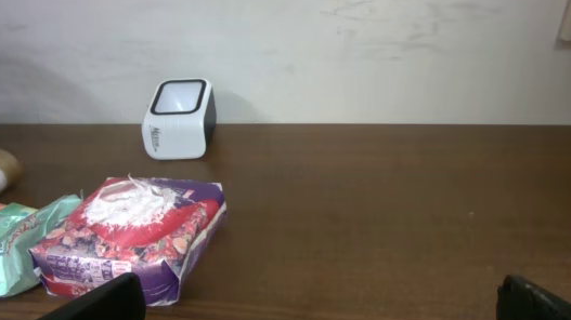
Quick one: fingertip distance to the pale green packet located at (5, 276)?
319 mm
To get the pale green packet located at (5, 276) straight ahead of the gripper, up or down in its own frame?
down
